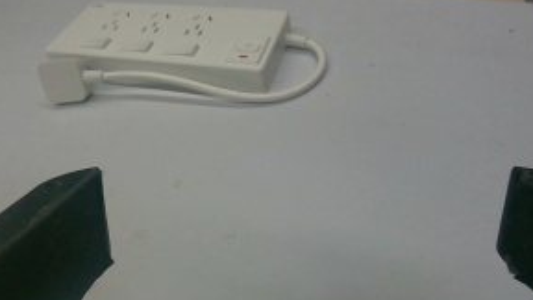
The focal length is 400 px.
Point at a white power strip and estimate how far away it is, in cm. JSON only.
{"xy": [200, 49], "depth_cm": 33.9}
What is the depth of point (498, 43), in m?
0.34
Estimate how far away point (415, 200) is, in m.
0.25
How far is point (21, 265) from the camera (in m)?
0.06
